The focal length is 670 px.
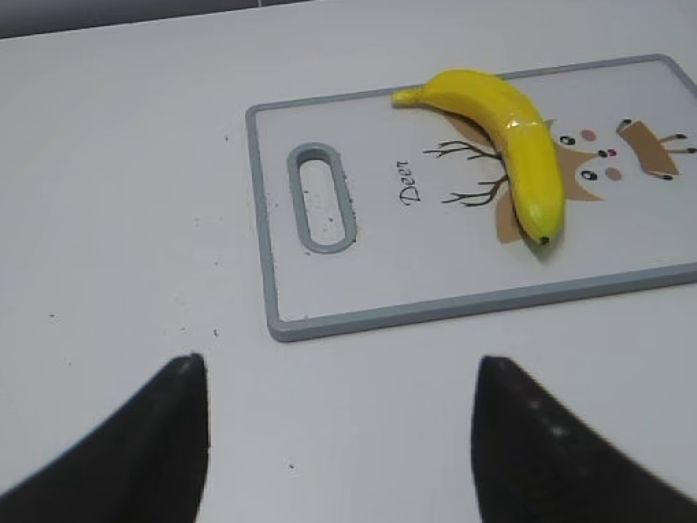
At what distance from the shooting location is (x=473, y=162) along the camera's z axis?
50.6 cm

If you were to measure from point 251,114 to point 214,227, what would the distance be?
4.90 inches

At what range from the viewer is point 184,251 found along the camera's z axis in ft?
1.513

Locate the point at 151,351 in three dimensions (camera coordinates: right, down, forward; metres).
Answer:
(-0.121, 0.055, 0.411)

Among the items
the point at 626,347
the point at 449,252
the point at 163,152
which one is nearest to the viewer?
the point at 626,347

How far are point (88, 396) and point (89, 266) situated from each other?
0.327 ft

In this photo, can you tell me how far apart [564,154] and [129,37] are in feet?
1.351

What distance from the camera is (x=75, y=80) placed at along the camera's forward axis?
587 mm

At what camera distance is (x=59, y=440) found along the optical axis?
0.377 metres

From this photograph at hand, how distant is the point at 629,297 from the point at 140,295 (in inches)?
12.30

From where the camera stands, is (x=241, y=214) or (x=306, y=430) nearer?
(x=306, y=430)

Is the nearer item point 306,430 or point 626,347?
point 306,430

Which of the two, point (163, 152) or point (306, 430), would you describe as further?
point (163, 152)

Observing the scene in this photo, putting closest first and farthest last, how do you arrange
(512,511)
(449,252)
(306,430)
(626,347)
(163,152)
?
(512,511), (306,430), (626,347), (449,252), (163,152)

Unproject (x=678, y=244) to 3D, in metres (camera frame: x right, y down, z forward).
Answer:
(0.217, -0.012, 0.453)

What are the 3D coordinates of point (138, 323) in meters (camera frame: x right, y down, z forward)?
(-0.132, 0.039, 0.424)

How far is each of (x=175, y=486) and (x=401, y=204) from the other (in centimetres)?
39.3

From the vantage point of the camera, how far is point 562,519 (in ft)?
0.273

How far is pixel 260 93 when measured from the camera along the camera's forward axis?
22.48 inches

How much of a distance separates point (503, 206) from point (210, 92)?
0.270 meters

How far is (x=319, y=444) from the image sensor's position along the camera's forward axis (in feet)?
1.224

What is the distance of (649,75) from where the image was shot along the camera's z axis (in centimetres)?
56.9

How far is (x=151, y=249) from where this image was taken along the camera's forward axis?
1.517 feet
